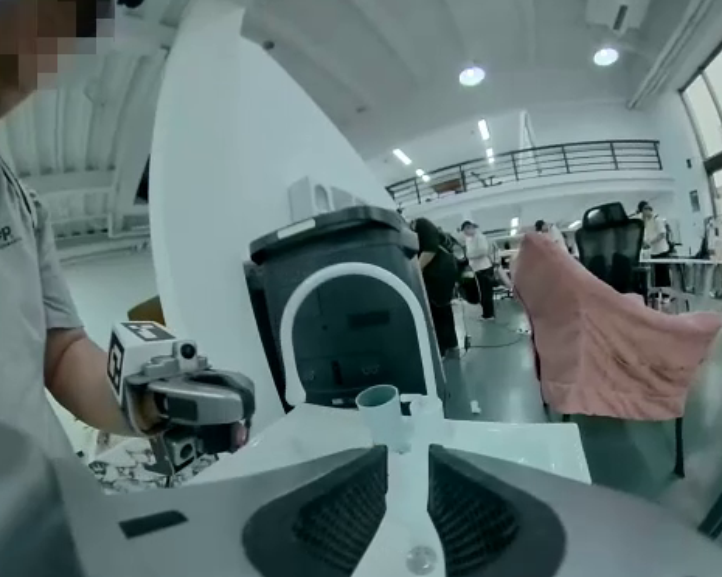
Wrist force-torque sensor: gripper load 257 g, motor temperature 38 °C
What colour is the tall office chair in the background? Black
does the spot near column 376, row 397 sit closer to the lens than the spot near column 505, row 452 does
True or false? false
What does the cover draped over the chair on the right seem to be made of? It seems to be made of soft fabric.
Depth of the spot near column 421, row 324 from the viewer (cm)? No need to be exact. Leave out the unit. 32
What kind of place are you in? You are in a large indoor workspace with white walls and an upper level with a railing.
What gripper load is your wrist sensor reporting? 257 g
